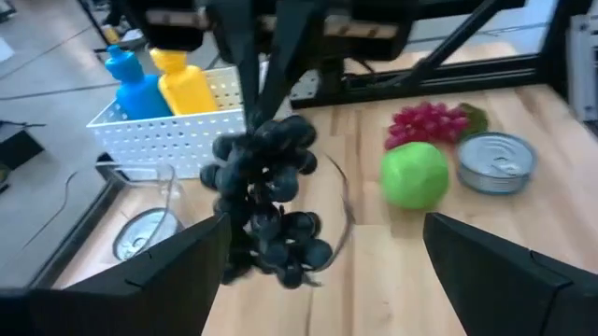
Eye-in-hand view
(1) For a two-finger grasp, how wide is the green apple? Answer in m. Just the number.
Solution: 0.075
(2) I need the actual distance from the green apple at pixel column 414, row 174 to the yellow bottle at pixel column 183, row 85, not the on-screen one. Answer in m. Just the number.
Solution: 0.363
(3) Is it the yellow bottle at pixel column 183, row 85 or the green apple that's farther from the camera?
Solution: yellow bottle
